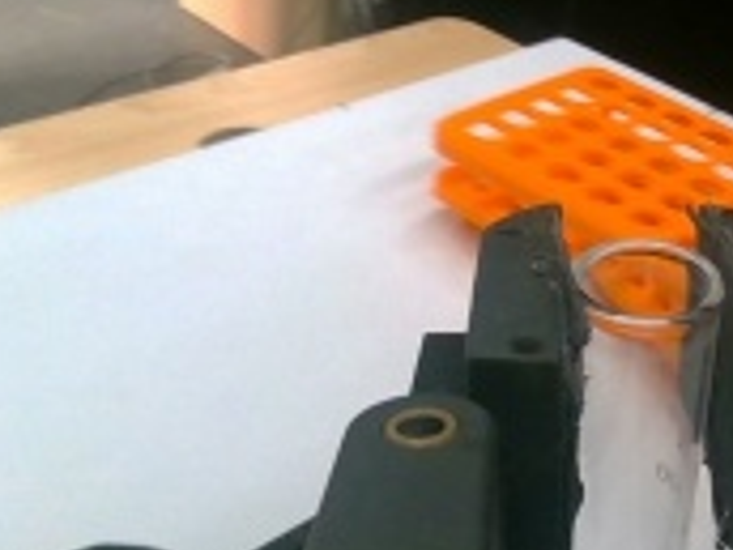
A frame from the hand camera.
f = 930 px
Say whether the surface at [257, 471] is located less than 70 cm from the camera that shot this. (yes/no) Yes
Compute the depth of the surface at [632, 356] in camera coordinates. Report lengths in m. It's 0.086 m away.
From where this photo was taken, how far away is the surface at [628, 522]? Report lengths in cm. The camera is 9.3 cm from the surface at [628, 522].
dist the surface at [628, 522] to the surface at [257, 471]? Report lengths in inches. It comes to 8.8 in.
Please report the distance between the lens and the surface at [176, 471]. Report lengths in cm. Depth: 30.5 cm.
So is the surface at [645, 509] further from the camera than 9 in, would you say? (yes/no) No
